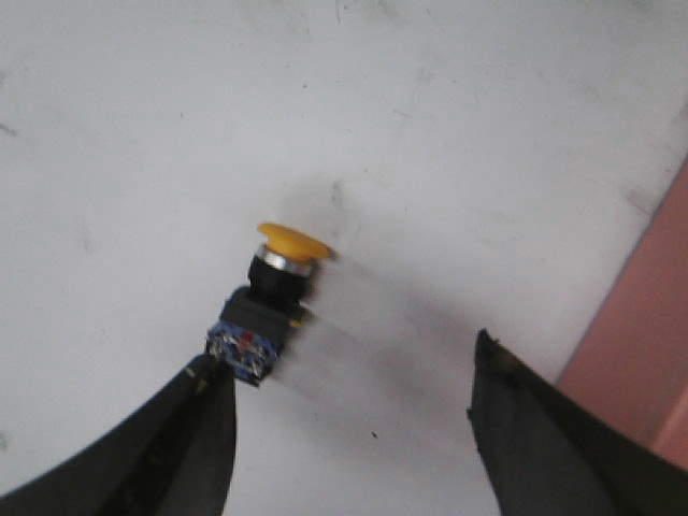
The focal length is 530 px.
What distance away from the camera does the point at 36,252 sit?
0.919ft

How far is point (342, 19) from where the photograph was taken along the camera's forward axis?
272mm

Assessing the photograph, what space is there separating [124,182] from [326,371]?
0.146 metres

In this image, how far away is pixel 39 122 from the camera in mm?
276

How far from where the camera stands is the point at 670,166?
0.898 ft

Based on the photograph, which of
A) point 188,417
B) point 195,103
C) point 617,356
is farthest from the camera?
point 195,103

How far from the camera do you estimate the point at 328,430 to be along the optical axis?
285mm

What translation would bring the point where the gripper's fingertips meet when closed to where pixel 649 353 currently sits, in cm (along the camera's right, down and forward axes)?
(12.2, 1.2, 9.9)

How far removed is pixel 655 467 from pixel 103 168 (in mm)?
274

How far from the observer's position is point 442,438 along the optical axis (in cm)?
28.5

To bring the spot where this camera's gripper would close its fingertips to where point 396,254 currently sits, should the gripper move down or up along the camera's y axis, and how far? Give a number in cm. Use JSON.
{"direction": "up", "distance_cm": 2.7}

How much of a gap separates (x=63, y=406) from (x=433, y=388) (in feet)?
0.647

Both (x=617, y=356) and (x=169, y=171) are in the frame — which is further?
(x=169, y=171)

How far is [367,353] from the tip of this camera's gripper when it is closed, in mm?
169

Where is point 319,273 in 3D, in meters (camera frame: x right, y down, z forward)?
(-0.011, 0.015, 0.281)

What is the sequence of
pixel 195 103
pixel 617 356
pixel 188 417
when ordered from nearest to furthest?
pixel 188 417
pixel 617 356
pixel 195 103

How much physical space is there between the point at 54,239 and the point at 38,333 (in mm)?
51

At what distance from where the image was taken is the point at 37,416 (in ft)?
0.933

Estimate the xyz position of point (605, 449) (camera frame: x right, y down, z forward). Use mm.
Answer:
(36, 28, 73)

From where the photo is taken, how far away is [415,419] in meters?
0.284

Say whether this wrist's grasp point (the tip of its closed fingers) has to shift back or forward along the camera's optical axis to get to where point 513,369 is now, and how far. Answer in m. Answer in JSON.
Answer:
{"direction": "back", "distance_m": 0.018}

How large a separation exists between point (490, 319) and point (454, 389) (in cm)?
4.2

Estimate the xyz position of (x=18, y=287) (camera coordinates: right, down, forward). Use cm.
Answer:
(-16.9, 2.2, 28.1)

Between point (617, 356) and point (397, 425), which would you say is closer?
point (617, 356)

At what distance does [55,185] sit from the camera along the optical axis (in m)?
0.278

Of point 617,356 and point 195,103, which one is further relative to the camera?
point 195,103

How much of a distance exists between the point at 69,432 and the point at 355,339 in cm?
16.0
